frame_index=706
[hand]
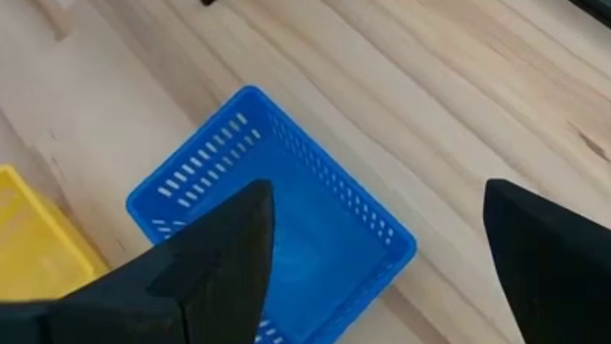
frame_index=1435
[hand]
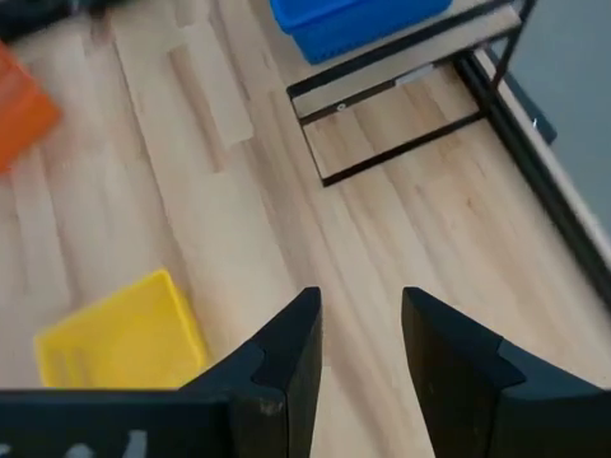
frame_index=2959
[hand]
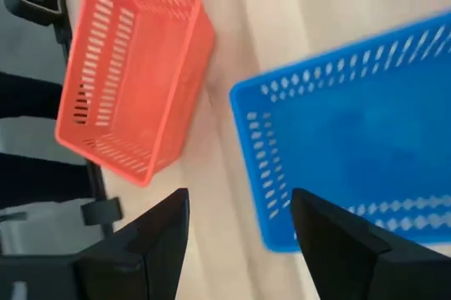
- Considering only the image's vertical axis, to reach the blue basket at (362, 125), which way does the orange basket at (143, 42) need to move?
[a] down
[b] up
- [a] down
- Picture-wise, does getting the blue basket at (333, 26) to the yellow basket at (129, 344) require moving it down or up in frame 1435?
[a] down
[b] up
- [a] down
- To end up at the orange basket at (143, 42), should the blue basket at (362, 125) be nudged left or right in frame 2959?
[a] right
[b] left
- [b] left
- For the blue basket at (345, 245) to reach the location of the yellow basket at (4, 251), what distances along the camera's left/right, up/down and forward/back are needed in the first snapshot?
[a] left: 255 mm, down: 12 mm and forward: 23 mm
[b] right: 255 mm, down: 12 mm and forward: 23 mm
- [a] left: 255 mm, down: 12 mm and forward: 23 mm
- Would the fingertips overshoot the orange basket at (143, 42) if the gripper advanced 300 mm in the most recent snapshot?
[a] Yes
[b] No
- [a] Yes
